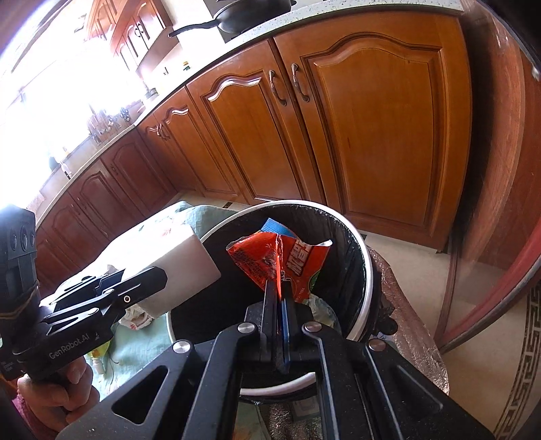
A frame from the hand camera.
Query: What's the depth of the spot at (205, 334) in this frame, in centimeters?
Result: 19.8 centimeters
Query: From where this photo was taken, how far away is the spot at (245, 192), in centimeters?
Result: 100.5 centimeters
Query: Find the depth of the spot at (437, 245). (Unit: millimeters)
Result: 556 millimeters
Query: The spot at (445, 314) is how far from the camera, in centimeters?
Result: 42.3 centimeters
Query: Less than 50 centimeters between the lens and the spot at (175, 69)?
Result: nope
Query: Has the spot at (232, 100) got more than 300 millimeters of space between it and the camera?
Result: yep
